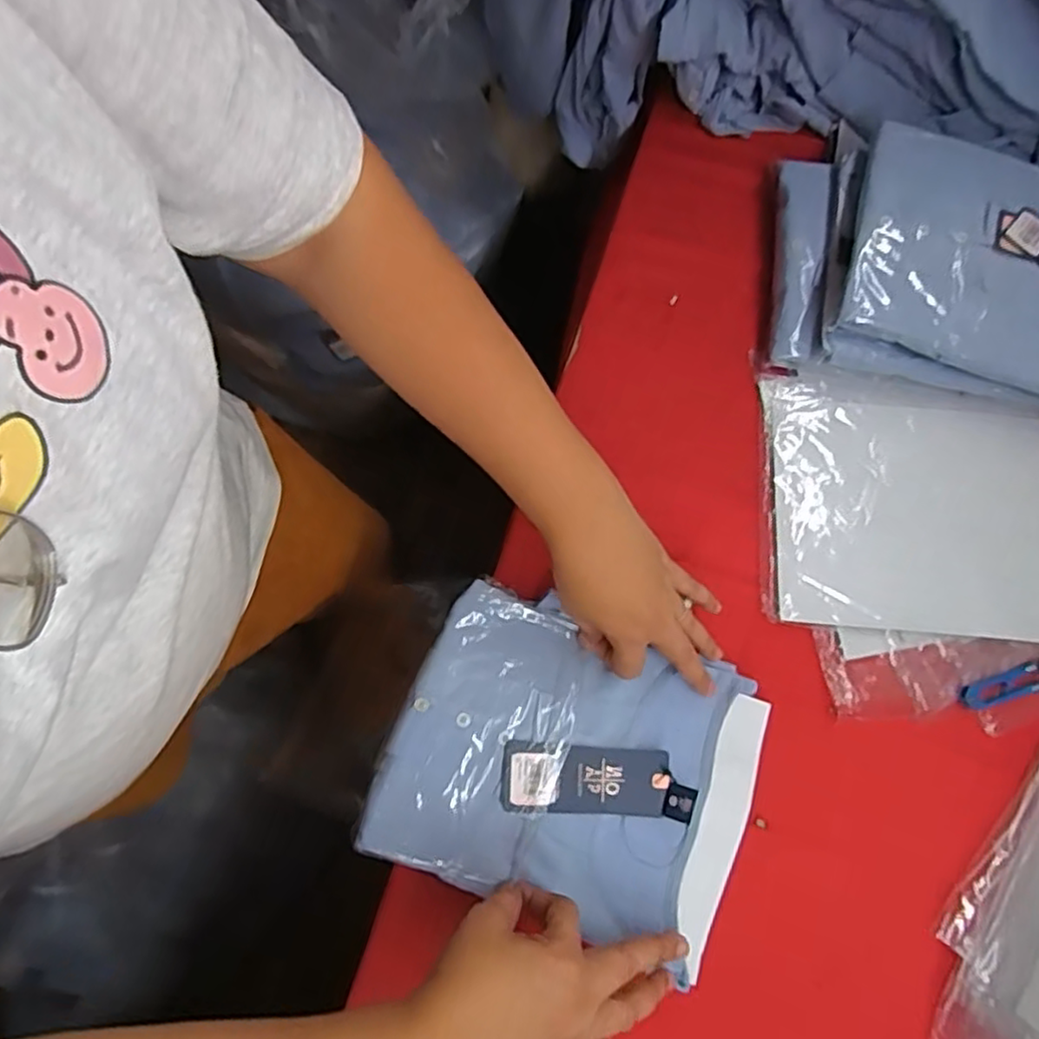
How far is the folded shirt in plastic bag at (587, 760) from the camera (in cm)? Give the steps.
Edges: (407, 704), (741, 842)
Physical size: about 26.7 cm
Size in pixels = sqrt((741 - 407)^2 + (842 - 704)^2) = 361 px
Focal length: about 660 px
Depth = focal length * physical size / size in pixels = 660 * 26.7 / 361 = 48.8 cm
